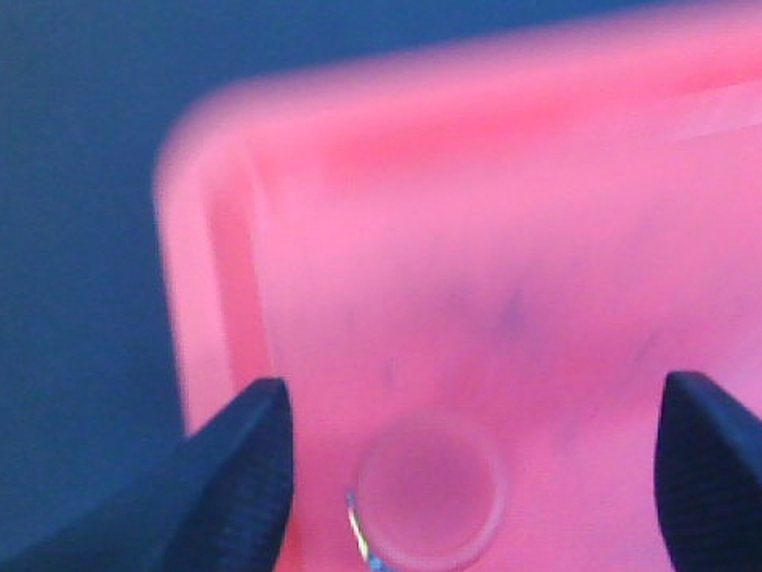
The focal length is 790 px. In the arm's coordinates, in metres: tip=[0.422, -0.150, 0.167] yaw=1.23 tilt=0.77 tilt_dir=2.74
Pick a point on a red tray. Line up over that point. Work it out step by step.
Red tray: pixel (474, 242)
Going straight down, the gripper lands at: (451, 482)
Gap right in the image ~ 0.011 m
Gap up in the image ~ 0.096 m
Image right, in the arm's axes = (cos(yaw), sin(yaw)) = (cos(1.23), sin(1.23)) = (0.334, 0.942)
Image up, in the arm's axes = (-sin(yaw), cos(yaw)) = (-0.942, 0.334)
Move = gap right * image right + gap up * image up = 0.011 * (0.334, 0.942) + 0.096 * (-0.942, 0.334) = (-0.087, 0.042) m
New position = tip + move = (0.422, -0.150) + (-0.087, 0.042) = (0.335, -0.108) m
Length of the move = sqrt((-0.087)**2 + 0.042**2) = 0.097 m
Lined up to begin with (within 0.02 m)? 0.097 >= 0.02, so no
